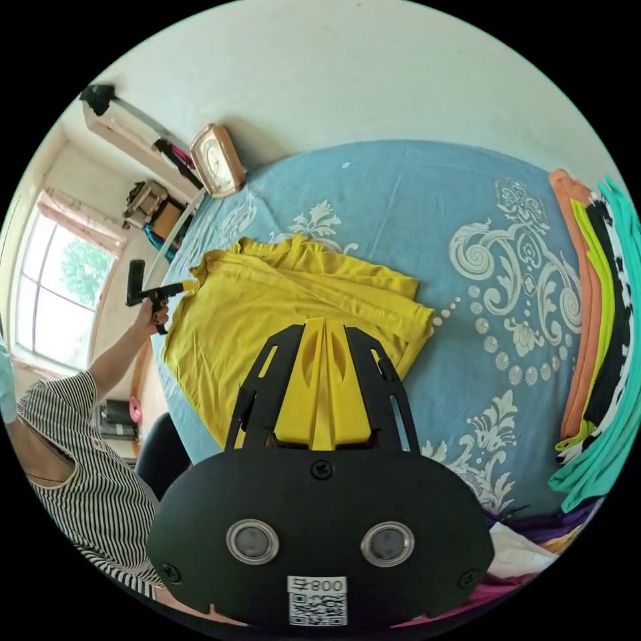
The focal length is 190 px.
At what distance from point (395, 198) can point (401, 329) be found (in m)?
0.262

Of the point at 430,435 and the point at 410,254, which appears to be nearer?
the point at 430,435

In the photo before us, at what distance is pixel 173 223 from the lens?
1718mm

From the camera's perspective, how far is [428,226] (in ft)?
0.825

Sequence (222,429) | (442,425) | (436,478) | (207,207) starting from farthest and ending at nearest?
(207,207) → (222,429) → (442,425) → (436,478)

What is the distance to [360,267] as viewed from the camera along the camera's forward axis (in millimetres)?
281

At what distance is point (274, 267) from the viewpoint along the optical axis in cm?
38.4

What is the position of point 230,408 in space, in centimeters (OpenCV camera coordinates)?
(-18.7, 16.4, 33.3)

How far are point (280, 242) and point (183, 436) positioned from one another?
60.4 centimetres

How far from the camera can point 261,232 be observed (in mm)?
469

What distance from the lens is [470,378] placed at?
7.08 inches

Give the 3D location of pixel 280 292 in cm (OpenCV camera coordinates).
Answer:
(-8.1, -6.7, 35.0)

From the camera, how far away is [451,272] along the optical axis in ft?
0.726

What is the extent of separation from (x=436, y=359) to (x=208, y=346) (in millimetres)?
484

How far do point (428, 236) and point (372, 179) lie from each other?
0.209 m

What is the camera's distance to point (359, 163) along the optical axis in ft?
1.194

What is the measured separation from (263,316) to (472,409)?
37.0 centimetres

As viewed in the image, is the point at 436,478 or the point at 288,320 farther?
the point at 288,320

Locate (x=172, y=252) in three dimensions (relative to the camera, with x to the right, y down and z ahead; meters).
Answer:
(-2.040, -1.023, 1.929)

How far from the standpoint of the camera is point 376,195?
1.037 feet

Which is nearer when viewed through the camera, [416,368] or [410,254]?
[416,368]

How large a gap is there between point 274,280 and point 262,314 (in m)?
0.076

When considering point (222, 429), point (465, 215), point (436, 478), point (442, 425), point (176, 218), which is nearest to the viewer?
point (436, 478)
